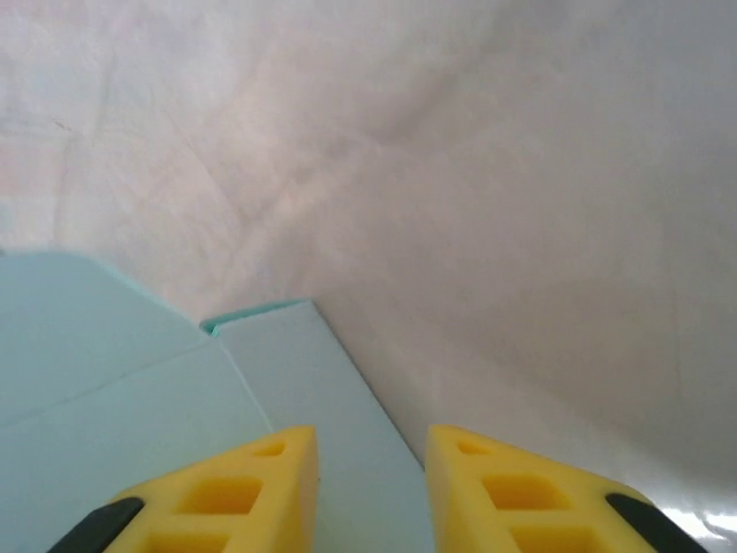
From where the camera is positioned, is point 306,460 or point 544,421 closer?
point 306,460

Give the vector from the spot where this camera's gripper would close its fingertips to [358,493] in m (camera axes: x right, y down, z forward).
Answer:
(-0.003, 0.021, 0.024)

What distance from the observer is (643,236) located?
90mm

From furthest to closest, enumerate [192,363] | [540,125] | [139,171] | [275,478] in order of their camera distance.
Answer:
[139,171]
[192,363]
[540,125]
[275,478]

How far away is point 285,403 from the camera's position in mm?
122

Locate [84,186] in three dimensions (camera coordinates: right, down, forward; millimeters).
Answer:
(-145, -48, 234)

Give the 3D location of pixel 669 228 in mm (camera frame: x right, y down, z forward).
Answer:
(60, -10, 87)

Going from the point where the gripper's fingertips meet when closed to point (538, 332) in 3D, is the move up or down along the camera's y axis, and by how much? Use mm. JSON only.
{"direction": "up", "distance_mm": 22}

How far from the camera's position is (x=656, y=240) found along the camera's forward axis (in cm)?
8.9

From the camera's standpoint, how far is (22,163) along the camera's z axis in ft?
0.918

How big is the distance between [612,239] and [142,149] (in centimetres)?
18.6

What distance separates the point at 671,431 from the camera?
92 mm

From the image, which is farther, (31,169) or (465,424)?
(31,169)

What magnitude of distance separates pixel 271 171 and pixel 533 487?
12.0 cm

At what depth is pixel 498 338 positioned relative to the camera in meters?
0.111

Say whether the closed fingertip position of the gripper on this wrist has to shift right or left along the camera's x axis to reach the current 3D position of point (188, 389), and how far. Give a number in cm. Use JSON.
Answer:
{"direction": "left", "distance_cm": 4.5}

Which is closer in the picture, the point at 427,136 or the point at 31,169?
the point at 427,136

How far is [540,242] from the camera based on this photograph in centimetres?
10.2

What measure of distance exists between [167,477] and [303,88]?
0.368 ft

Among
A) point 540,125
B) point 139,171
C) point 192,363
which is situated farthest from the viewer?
point 139,171

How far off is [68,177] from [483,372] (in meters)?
0.243

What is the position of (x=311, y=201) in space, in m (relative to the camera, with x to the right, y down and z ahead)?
(-0.016, -0.024, 0.142)

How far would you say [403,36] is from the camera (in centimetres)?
11.5

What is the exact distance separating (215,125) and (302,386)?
100mm

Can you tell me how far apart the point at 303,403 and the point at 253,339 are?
24 mm

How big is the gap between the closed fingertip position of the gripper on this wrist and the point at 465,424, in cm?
3.8

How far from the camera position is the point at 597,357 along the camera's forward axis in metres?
0.099
